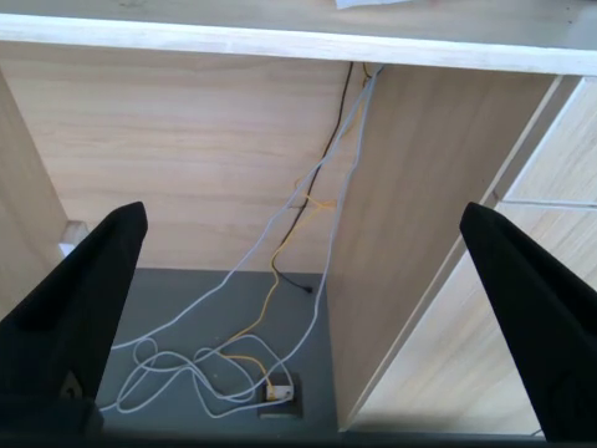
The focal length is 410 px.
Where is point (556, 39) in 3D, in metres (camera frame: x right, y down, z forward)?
(0.169, -0.121, 0.286)

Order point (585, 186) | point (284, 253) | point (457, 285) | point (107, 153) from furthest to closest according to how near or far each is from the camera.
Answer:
point (284, 253)
point (107, 153)
point (457, 285)
point (585, 186)

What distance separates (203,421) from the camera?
1015mm

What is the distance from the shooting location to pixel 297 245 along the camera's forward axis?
1194mm

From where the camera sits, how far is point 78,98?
33.84 inches

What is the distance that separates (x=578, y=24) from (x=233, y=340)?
3.363 ft

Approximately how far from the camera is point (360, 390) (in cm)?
84.1

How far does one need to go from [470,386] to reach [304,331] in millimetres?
531

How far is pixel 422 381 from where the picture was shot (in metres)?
0.700

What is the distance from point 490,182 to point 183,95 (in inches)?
25.70

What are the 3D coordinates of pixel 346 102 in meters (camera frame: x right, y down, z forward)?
(0.099, -0.247, 0.870)

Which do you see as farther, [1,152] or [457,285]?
[1,152]

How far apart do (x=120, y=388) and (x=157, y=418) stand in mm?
126

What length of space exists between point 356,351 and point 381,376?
0.179 metres

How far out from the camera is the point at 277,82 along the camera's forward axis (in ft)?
2.758

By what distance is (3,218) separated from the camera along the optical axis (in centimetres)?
82.8

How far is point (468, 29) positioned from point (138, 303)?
1130 mm

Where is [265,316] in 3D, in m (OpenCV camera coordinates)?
(-0.092, 0.266, 1.190)

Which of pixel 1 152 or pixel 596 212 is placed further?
pixel 1 152

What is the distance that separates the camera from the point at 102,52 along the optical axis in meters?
0.791

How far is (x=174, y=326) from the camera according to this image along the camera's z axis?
3.782 feet

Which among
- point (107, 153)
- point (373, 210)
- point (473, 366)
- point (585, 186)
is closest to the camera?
point (585, 186)

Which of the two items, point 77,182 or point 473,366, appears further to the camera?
point 77,182
